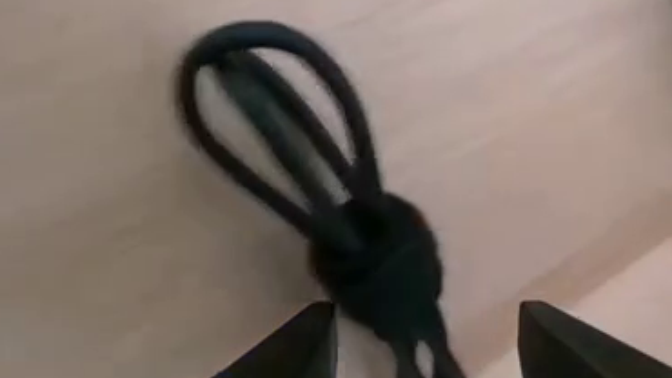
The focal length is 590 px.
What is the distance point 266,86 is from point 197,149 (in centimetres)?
1.9

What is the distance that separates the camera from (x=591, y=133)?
139mm

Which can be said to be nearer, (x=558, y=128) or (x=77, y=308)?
(x=77, y=308)

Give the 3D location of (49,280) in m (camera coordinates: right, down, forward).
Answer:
(-0.047, 0.015, 0.099)

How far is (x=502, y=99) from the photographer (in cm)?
12.7

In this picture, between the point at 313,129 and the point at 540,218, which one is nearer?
the point at 313,129

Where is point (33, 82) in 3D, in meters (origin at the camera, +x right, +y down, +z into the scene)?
(-0.045, -0.016, 0.092)

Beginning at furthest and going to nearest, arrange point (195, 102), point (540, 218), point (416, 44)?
point (540, 218) > point (416, 44) > point (195, 102)

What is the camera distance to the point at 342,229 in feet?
0.323

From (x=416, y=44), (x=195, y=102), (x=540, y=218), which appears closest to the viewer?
(x=195, y=102)

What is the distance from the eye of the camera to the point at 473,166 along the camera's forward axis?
12.7cm

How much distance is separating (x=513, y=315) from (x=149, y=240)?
0.287 ft

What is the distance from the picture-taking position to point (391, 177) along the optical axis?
0.120 m

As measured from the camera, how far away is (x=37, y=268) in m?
0.098

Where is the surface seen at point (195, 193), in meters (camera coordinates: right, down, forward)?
(-0.024, 0.001, 0.105)

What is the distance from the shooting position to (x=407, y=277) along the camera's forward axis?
104 mm

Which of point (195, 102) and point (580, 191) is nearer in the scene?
point (195, 102)

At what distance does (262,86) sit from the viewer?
9.4cm

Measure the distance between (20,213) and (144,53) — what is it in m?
0.032

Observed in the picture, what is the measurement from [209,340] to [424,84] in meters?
0.065

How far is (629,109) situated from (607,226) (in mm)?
30

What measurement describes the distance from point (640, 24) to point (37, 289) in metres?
0.139

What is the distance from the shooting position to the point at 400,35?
0.114 meters
